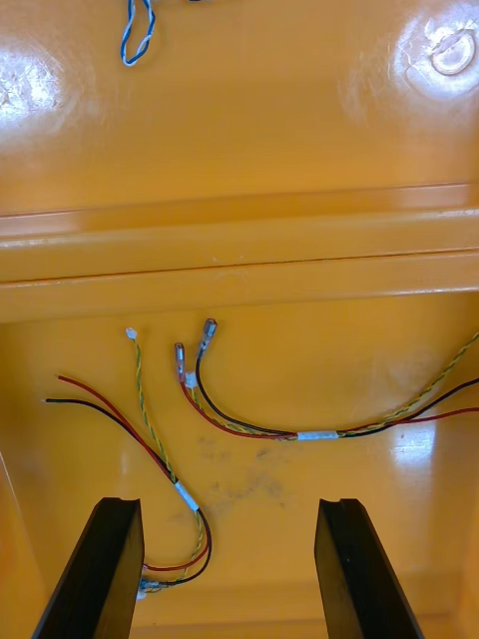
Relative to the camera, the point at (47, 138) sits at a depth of 18.0 cm.
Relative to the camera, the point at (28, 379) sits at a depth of 22.1 cm.
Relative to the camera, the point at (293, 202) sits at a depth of 17.9 cm.
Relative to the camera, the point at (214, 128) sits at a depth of 17.9 cm.
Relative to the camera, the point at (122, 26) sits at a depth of 16.5 cm.
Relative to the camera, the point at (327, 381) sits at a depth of 22.5 cm.
